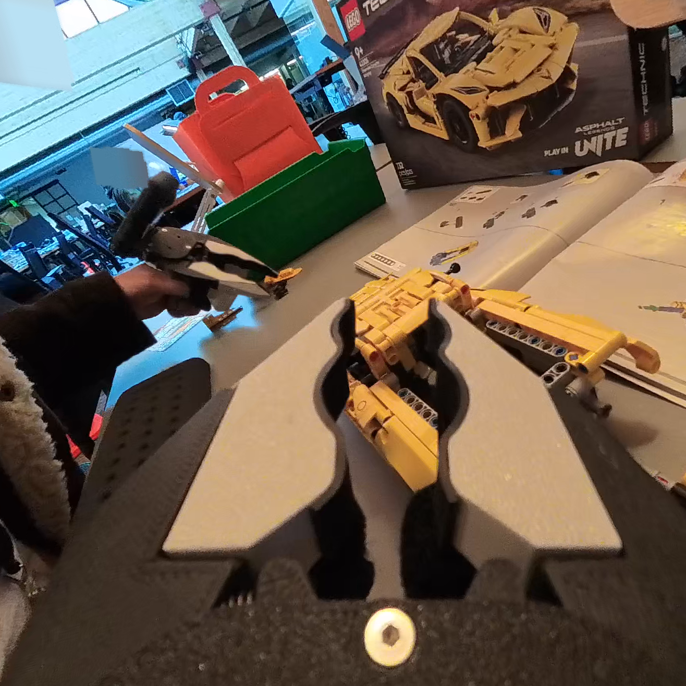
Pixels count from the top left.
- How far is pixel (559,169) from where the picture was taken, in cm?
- 44.8 centimetres.
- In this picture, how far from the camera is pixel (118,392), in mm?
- The camera is 593 millimetres from pixel (118,392).
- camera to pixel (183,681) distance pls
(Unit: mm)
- About 48 millimetres.
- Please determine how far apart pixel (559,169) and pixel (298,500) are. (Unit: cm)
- Best guess: 50.7 centimetres.
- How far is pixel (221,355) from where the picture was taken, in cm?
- Its depth is about 51.9 centimetres.
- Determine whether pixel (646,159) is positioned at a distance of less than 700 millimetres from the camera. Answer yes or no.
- yes
